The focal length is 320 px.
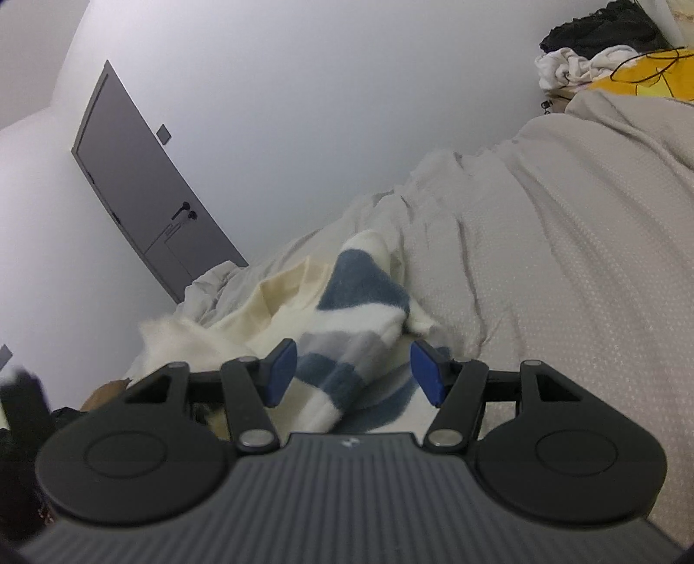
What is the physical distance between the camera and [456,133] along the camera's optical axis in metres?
1.03

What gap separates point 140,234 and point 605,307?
2.36m

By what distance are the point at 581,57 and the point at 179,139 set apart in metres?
1.69

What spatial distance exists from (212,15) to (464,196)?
1.31 metres

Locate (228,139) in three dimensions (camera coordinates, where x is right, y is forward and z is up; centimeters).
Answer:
(-55.9, 127.8, 60.7)

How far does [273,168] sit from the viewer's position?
131.0cm

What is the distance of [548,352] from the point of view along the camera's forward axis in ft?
0.66

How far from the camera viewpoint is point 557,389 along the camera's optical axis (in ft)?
0.24

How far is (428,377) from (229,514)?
0.278 feet

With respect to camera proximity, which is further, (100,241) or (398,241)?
(100,241)

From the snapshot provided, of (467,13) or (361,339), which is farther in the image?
(467,13)

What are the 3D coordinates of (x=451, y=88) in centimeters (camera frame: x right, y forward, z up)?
(33.3, 94.2, 63.9)

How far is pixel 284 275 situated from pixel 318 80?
2.816 ft

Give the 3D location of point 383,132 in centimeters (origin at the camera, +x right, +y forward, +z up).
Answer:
(10.6, 110.4, 52.0)

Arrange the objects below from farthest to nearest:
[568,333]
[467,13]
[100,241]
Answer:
[100,241] → [467,13] → [568,333]

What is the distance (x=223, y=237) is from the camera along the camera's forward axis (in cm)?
163.7

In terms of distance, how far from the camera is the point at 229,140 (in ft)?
4.20

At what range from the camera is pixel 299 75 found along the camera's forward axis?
1043 millimetres

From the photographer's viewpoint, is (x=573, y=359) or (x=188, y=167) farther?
(x=188, y=167)

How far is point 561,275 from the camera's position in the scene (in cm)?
24.7

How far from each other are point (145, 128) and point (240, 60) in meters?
0.73

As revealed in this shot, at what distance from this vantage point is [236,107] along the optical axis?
3.866 feet

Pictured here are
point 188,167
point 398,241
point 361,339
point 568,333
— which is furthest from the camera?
point 188,167
